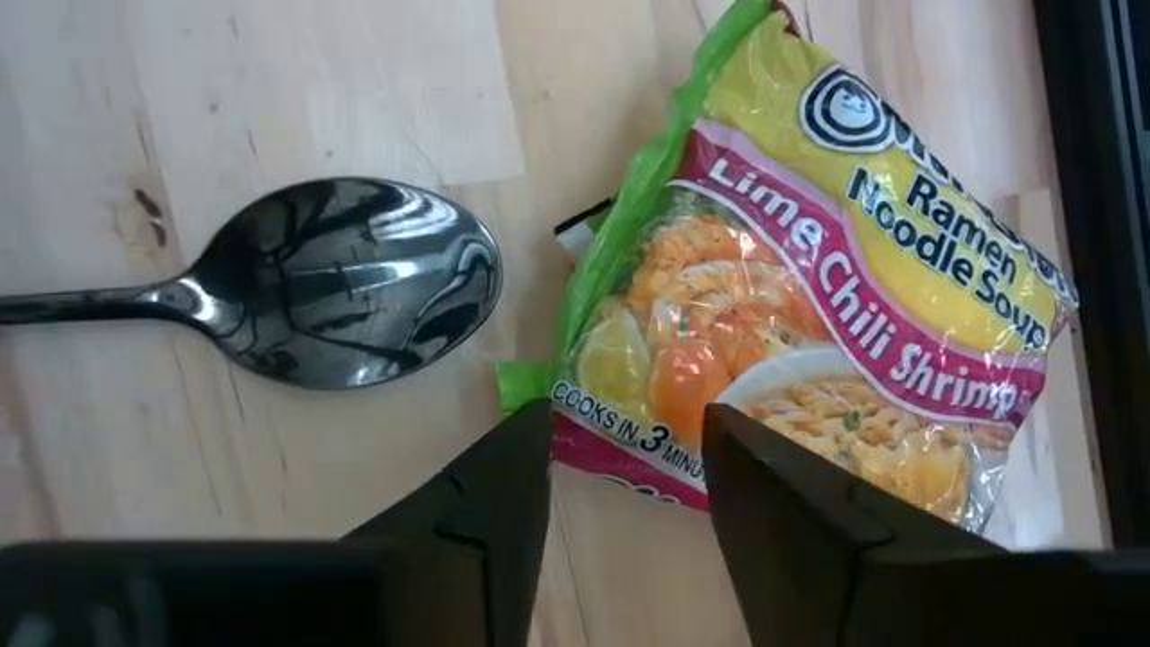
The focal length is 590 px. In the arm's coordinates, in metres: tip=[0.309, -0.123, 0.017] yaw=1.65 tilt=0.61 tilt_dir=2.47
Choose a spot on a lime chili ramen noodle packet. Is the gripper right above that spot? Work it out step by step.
Lime chili ramen noodle packet: at (804, 288)
Spot straight below the gripper: (618, 422)
Offset right in the picture: about 0.041 m
Offset up in the picture: about 0.028 m
Picture right, in the arm's axes = (cos(yaw), sin(yaw)) = (cos(1.65), sin(1.65)) = (-0.079, 0.997)
Picture up, in the arm's axes = (-sin(yaw), cos(yaw)) = (-0.997, -0.079)
Move = offset right * picture right + offset up * picture up = 0.041 * (-0.079, 0.997) + 0.028 * (-0.997, -0.079) = (-0.031, 0.039) m
New position = tip + move = (0.309, -0.123) + (-0.031, 0.039) = (0.278, -0.084) m
Distance to move = sqrt((-0.031)^2 + 0.039^2) = 0.050 m
Lined up (within 0.02 m)? 0.050 >= 0.02, so no
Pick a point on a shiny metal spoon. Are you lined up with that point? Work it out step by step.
Shiny metal spoon: at (342, 284)
Spot straight below the gripper: (618, 422)
Offset right in the picture: about -0.050 m
Offset up in the picture: about 0.025 m
Picture right, in the arm's axes = (cos(yaw), sin(yaw)) = (cos(1.65), sin(1.65)) = (-0.079, 0.997)
Picture up, in the arm's axes = (-sin(yaw), cos(yaw)) = (-0.997, -0.079)
Move = offset right * picture right + offset up * picture up = -0.050 * (-0.079, 0.997) + 0.025 * (-0.997, -0.079) = (-0.021, -0.052) m
New position = tip + move = (0.309, -0.123) + (-0.021, -0.052) = (0.288, -0.175) m
Distance to move = sqrt((-0.021)^2 + (-0.052)^2) = 0.056 m
Lined up (within 0.02 m)? 0.056 >= 0.02, so no
